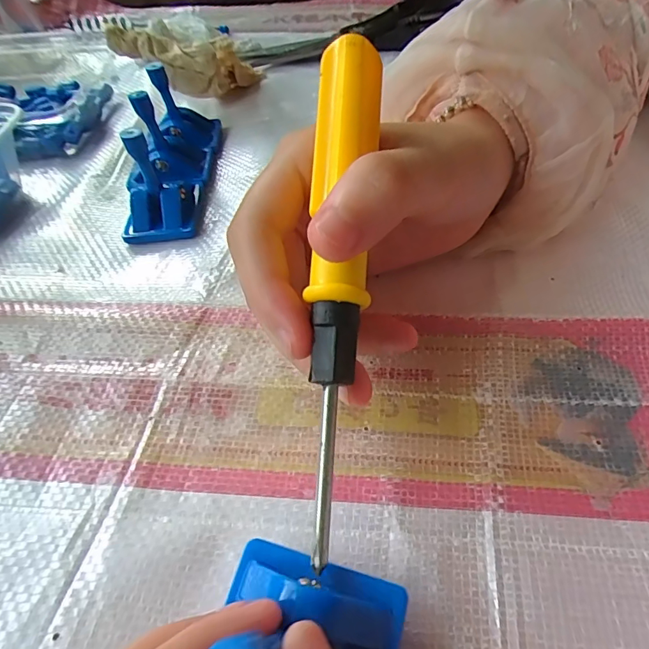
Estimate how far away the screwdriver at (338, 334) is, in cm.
12.3
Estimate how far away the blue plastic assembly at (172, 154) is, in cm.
23.2
